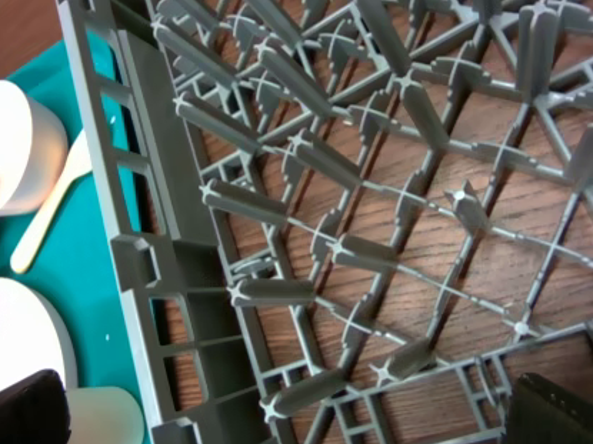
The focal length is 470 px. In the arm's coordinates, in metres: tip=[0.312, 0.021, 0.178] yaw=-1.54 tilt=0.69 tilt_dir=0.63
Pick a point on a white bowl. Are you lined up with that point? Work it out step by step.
White bowl: pixel (2, 341)
Where the gripper would land if lowered straight down: (405, 338)
Offset right in the image ≈ -0.368 m
Offset up in the image ≈ -0.030 m
Image right, in the arm's axes = (cos(yaw), sin(yaw)) = (cos(-1.54), sin(-1.54)) = (0.031, -1.000)
Image up, in the arm's axes = (-sin(yaw), cos(yaw)) = (1.000, 0.031)
Move = offset right * image right + offset up * image up = -0.368 * (0.031, -1.000) + (-0.030) * (1.000, 0.031) = (-0.041, 0.367) m
Goal = tip + move = (0.312, 0.021) + (-0.041, 0.367) = (0.271, 0.388) m
Length of the move = sqrt((-0.041)^2 + 0.367^2) = 0.369 m
Lined up (within 0.02 m)? 0.369 >= 0.02, so no
